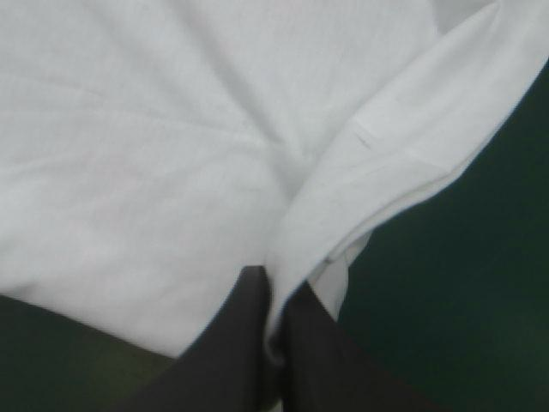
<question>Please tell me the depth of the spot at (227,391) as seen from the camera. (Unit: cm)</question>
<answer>6.2 cm</answer>
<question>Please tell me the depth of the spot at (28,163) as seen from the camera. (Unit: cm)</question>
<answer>19.0 cm</answer>
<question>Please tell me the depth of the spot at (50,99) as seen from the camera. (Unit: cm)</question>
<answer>18.9 cm</answer>
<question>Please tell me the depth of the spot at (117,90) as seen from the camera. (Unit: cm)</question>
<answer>19.2 cm</answer>
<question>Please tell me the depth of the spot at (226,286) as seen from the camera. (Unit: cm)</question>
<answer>20.0 cm</answer>
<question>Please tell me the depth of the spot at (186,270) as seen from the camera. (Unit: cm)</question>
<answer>19.7 cm</answer>
